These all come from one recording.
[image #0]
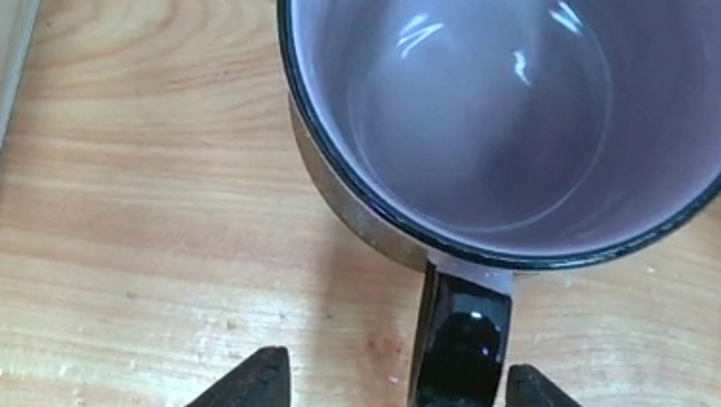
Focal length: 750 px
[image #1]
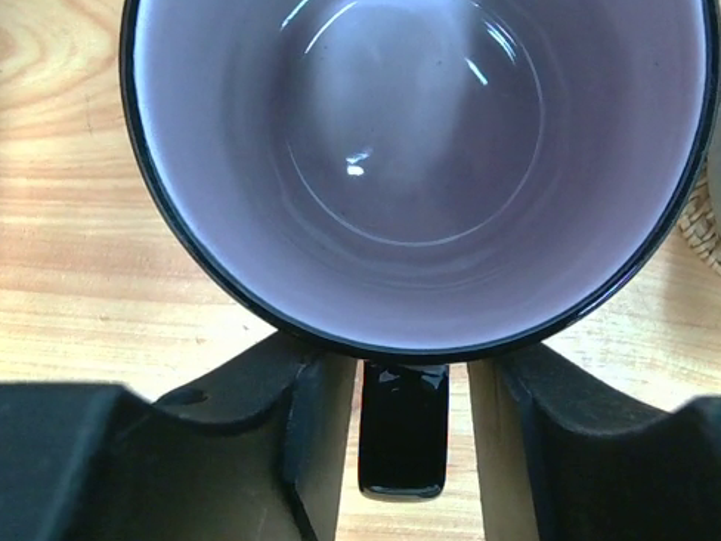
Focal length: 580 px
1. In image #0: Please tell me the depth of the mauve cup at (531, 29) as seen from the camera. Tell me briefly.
Somewhere near 8.0 inches.
